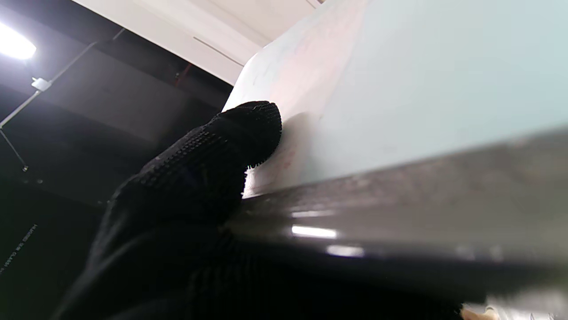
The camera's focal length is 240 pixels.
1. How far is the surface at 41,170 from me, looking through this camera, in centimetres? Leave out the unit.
172.0
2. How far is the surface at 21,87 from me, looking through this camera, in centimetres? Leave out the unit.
158.3
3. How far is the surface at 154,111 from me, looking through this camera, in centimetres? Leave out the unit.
193.4
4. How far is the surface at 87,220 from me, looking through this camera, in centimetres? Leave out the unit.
160.5
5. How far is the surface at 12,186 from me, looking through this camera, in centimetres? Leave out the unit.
149.2
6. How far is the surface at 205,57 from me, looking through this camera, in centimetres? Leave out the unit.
85.0
